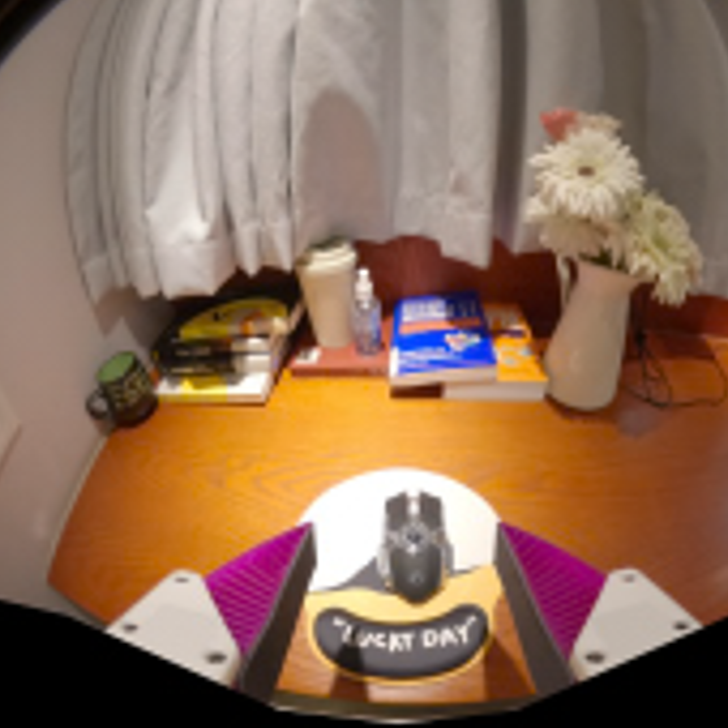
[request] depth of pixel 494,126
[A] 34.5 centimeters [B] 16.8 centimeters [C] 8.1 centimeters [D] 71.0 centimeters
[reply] [A]
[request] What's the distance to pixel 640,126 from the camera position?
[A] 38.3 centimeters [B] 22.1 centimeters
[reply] [A]
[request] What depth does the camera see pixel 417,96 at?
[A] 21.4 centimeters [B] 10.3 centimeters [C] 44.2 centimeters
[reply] [C]
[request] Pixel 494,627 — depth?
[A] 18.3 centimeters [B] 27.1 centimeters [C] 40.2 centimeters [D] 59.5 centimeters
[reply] [B]
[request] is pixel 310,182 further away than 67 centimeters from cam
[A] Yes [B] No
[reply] [B]
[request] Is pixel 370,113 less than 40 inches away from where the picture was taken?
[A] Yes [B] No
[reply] [A]
